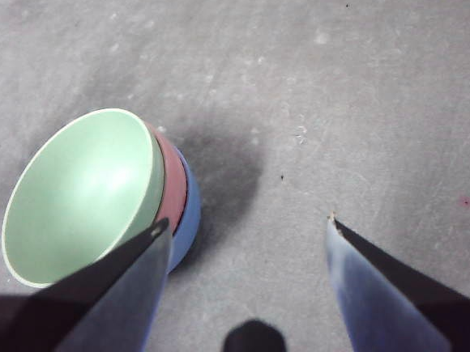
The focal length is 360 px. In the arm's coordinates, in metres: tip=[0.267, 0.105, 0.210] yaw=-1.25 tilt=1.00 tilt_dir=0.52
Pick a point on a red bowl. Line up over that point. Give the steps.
Red bowl: at (173, 187)
Where the gripper would land: (318, 325)
Error right in the picture ≈ -0.088 m
Error up in the picture ≈ 0.083 m
Picture right, in the arm's axes = (cos(yaw), sin(yaw)) = (cos(-1.25), sin(-1.25)) = (0.315, -0.949)
Picture up, in the arm's axes = (-sin(yaw), cos(yaw)) = (0.949, 0.315)
Move = error right × picture right + error up × picture up = -0.088 × (0.315, -0.949) + 0.083 × (0.949, 0.315) = (0.051, 0.110) m
New position = tip + move = (0.267, 0.105) + (0.051, 0.110) = (0.318, 0.215) m
Length of the move = √(0.051² + 0.110²) = 0.121 m
Lined up before the move (within 0.02 m)? 0.121 ≥ 0.02, so no
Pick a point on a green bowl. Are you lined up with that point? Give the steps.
Green bowl: at (79, 193)
Where the gripper would land: (318, 325)
Error right in the picture ≈ -0.208 m
Error up in the picture ≈ 0.114 m
Picture right, in the arm's axes = (cos(yaw), sin(yaw)) = (cos(-1.25), sin(-1.25)) = (0.315, -0.949)
Picture up, in the arm's axes = (-sin(yaw), cos(yaw)) = (0.949, 0.315)
Move = error right × picture right + error up × picture up = -0.208 × (0.315, -0.949) + 0.114 × (0.949, 0.315) = (0.043, 0.233) m
New position = tip + move = (0.267, 0.105) + (0.043, 0.233) = (0.310, 0.338) m
Length of the move = √(0.043² + 0.233²) = 0.237 m
Lined up (within 0.02 m)? 0.237 ≥ 0.02, so no
